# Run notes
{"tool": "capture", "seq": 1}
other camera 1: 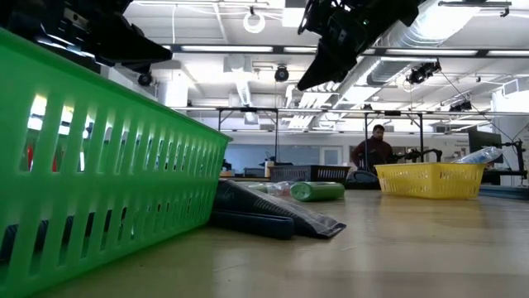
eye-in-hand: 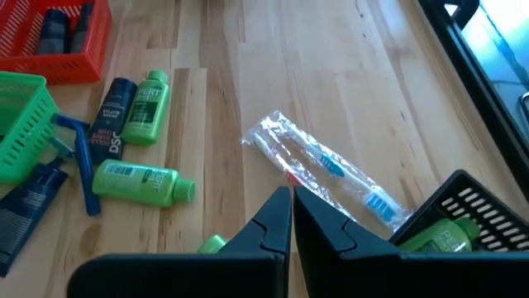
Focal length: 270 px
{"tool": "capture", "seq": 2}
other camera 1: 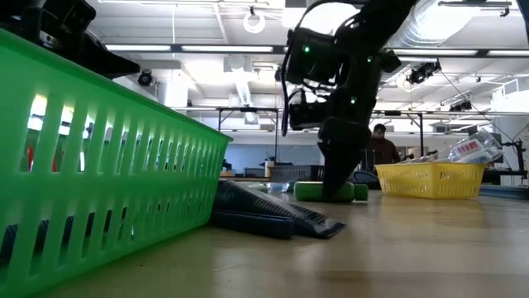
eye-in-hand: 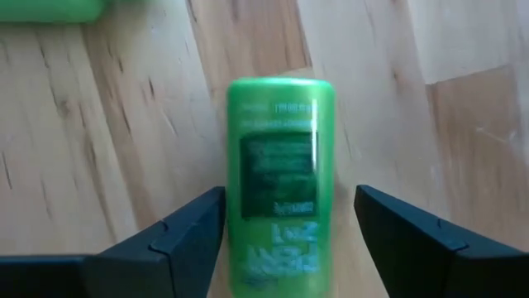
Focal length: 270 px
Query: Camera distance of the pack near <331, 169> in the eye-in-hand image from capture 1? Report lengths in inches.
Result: I'd estimate 11.9 inches.
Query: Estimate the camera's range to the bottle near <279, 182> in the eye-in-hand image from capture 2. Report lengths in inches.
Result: 3.4 inches, roughly.
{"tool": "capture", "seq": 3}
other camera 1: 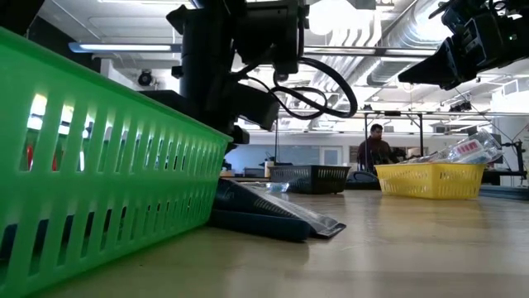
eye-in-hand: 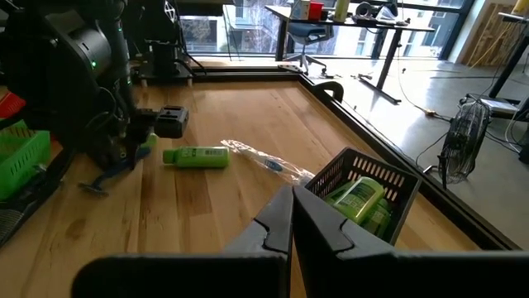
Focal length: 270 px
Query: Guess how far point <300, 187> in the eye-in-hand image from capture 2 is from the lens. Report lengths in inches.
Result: It's roughly 3.4 inches from the lens.
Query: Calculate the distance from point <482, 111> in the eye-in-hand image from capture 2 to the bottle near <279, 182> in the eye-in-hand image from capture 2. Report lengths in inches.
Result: Best guess: 3.6 inches.
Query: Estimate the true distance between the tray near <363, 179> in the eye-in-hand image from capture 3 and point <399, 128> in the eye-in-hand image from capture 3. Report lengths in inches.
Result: 95.9 inches or so.
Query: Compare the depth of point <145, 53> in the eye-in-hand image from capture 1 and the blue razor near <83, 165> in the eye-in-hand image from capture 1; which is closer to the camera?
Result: Going with the blue razor near <83, 165> in the eye-in-hand image from capture 1.
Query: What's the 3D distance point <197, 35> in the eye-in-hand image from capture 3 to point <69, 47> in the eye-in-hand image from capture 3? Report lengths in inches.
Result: I get 138.1 inches.
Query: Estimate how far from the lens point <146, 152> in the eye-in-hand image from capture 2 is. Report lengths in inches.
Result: Roughly 4.3 inches from the viewpoint.
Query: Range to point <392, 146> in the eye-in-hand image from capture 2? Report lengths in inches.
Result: Close to 4.4 inches.
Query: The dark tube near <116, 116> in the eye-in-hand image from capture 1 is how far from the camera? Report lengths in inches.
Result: The dark tube near <116, 116> in the eye-in-hand image from capture 1 sits about 11.9 inches away.
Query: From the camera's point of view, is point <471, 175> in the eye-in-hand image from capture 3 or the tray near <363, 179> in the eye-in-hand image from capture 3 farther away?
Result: Point <471, 175> in the eye-in-hand image from capture 3 is the more distant one.
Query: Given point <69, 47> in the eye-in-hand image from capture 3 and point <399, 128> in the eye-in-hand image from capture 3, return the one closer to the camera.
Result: Point <69, 47> in the eye-in-hand image from capture 3, by the look of it.
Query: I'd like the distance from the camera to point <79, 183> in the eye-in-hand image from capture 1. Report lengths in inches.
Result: Looks like 11.2 inches.
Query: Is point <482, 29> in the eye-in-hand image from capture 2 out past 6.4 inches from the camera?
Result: no
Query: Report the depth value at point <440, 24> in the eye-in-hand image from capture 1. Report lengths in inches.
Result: 16.7 inches or so.
